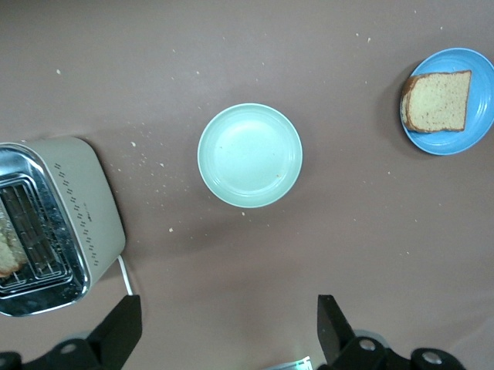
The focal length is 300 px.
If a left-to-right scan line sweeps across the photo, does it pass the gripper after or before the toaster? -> after
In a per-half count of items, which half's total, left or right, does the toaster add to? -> left
